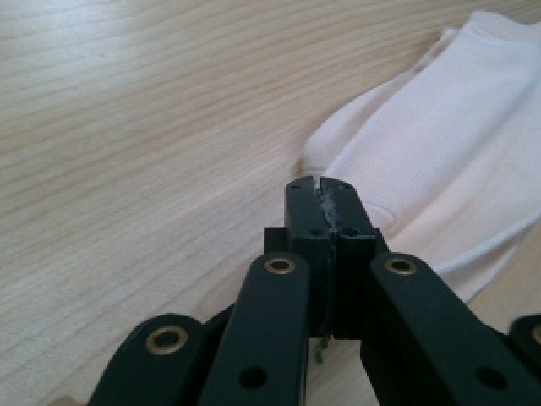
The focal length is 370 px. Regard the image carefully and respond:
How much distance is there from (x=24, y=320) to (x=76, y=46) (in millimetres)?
98

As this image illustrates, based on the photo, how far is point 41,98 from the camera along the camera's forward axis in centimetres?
12.0

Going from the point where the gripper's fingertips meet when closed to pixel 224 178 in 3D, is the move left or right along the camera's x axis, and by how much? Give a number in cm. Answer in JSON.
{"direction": "left", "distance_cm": 2.9}

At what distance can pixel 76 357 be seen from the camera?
0.09 meters

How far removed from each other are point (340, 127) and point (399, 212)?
40 millimetres

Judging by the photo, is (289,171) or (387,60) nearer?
(289,171)

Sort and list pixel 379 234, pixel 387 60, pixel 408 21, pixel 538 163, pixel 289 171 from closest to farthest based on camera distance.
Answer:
pixel 379 234, pixel 289 171, pixel 538 163, pixel 387 60, pixel 408 21

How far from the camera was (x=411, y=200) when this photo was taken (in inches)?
4.61

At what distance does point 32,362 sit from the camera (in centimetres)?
8.5

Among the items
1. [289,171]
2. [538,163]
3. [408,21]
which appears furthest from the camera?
[408,21]

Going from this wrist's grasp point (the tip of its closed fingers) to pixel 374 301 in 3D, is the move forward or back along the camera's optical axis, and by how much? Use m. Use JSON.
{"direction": "back", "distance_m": 0.042}

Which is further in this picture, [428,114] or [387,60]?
[387,60]

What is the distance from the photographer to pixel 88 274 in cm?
9.7

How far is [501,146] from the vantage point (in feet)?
0.50

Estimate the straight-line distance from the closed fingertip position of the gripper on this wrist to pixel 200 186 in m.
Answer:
0.04

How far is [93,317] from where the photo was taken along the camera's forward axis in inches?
3.64

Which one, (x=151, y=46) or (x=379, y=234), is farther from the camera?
(x=151, y=46)

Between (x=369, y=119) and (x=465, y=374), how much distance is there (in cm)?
10.5

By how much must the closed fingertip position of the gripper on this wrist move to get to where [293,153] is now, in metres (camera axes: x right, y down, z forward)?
(-0.005, -0.024, 0.020)

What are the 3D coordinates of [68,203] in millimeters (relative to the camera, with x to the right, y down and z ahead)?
(-58, 0, 105)

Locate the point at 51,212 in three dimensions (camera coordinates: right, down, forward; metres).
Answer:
(-0.061, 0.003, 0.103)

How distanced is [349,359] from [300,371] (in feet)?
0.17

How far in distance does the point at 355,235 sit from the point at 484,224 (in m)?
0.07

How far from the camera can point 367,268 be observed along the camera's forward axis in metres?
0.07

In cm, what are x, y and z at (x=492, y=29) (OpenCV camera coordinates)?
(11.3, -8.8, 18.1)

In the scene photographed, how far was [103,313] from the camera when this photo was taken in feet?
0.31
